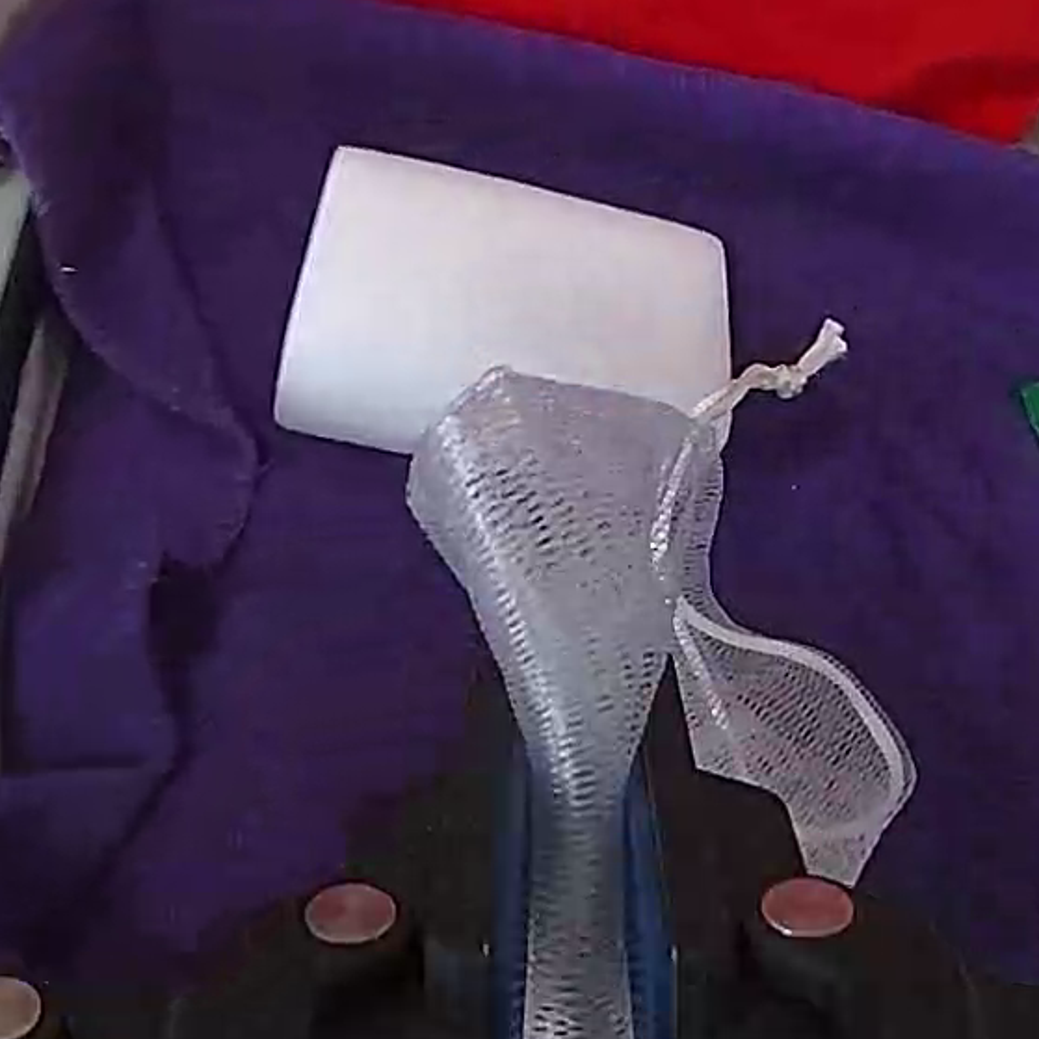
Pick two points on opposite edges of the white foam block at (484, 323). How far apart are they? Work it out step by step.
Real span ≈ 8.2 cm
Endpoints: (298, 283), (728, 376)
Apparent span = √((728 − 298)² + (376 − 283)²) = 440 px
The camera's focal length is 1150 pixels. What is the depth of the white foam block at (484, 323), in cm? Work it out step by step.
Distance = focal length × real span ÷ apparent span = 1150 × 8.2 ÷ 440 = 21.4 cm
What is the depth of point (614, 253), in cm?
22.0
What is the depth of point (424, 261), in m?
0.20
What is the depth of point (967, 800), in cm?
21.7
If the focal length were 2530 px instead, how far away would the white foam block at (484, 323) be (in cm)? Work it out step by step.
Distance = focal length × real span ÷ apparent span = 2530 × 8.2 ÷ 440 = 47.1 cm
